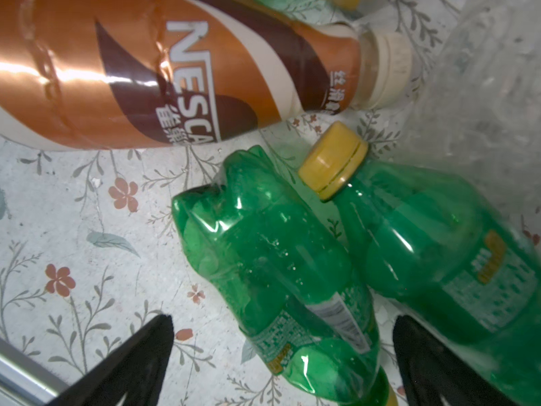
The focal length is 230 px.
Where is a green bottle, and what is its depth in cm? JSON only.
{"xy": [259, 246], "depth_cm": 9.1}
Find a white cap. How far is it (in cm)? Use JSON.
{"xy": [394, 45], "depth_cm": 9.9}
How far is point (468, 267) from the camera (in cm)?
7.9
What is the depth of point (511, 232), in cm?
8.6
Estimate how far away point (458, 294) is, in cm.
8.2
